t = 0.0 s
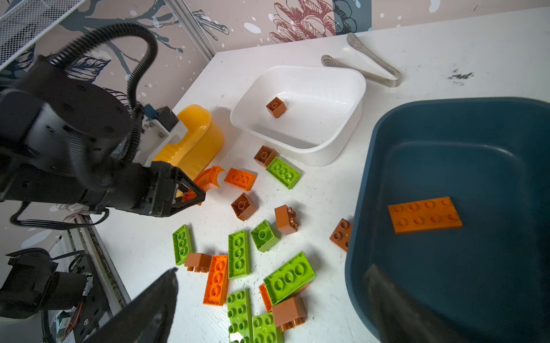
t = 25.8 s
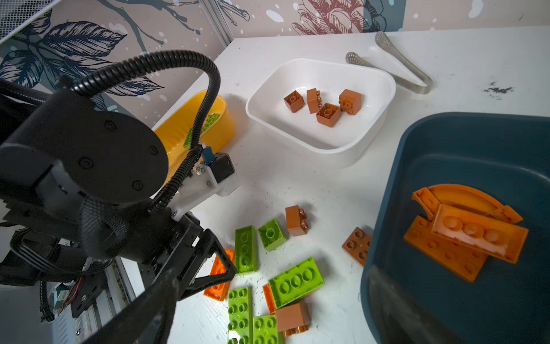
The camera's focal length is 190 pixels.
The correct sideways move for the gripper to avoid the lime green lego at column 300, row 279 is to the left.
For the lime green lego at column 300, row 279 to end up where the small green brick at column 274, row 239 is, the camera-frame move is 0.03 m left, 0.03 m up and 0.04 m forward.
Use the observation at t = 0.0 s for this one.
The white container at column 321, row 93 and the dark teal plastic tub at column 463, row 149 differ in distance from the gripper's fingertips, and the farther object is the white container.
